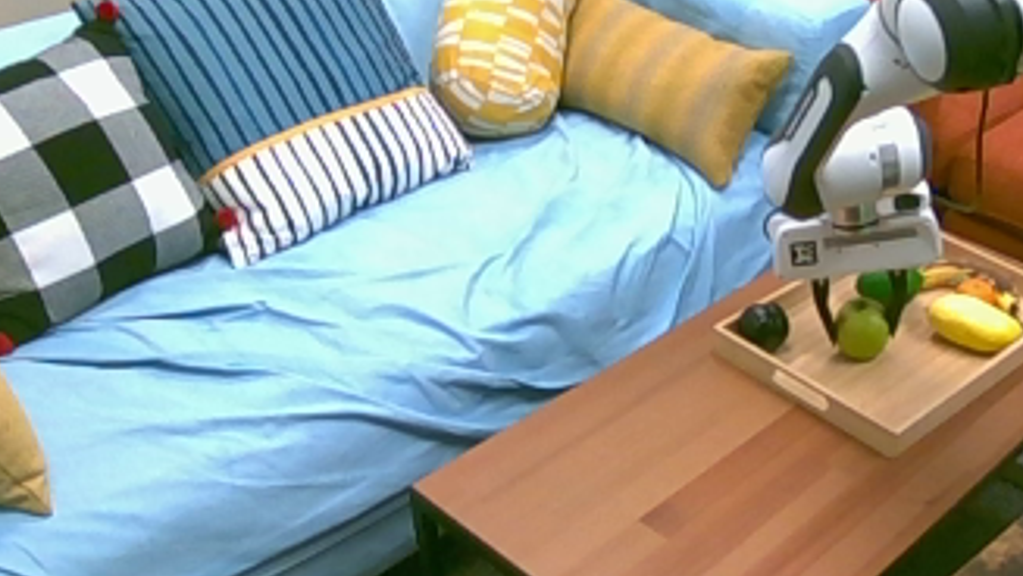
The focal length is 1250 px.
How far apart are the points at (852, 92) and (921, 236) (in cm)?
34.9
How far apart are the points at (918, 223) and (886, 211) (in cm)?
4.9
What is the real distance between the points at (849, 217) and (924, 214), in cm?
9.0
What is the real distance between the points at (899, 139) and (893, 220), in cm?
15.9
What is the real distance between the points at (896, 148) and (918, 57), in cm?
19.9
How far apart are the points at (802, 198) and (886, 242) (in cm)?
21.7
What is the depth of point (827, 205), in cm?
129.5
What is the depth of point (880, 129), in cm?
130.0
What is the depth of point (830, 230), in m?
1.46
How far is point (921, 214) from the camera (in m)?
1.44
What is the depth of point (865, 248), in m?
1.47
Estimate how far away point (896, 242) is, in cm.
146.4
